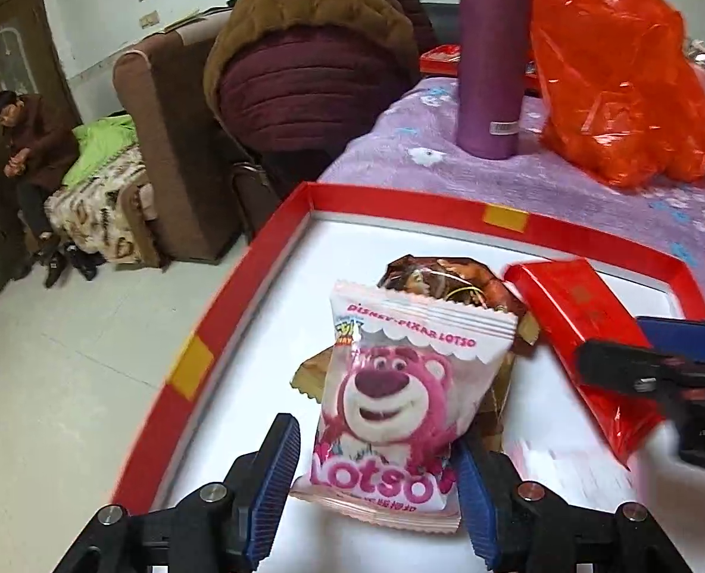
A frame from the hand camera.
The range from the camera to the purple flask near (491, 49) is 24 centimetres.
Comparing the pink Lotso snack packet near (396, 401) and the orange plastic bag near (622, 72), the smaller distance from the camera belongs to the pink Lotso snack packet.
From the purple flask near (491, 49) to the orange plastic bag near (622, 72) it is 14 centimetres.
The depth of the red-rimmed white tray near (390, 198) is 21 centimetres.
